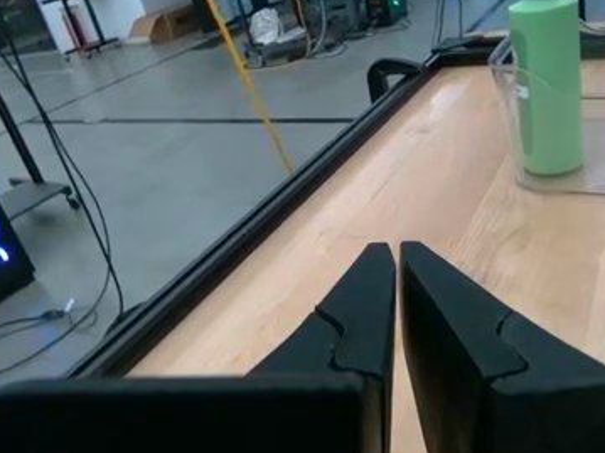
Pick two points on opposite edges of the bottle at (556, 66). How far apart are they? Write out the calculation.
Actual span ≈ 4.6 cm
Edges: (517, 68), (579, 65)
Span in pixels = √((579 − 517)² + (68 − 65)²) = 62 px
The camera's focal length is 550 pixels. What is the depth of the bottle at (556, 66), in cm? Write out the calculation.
Depth = focal length × actual span ÷ span in pixels = 550 × 4.6 ÷ 62 = 40.8 cm
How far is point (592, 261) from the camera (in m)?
0.355
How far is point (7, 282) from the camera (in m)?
2.342
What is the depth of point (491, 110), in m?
0.620
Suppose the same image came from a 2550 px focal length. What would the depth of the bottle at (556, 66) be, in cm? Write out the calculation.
Depth = focal length × actual span ÷ span in pixels = 2550 × 4.6 ÷ 62 = 189.2 cm
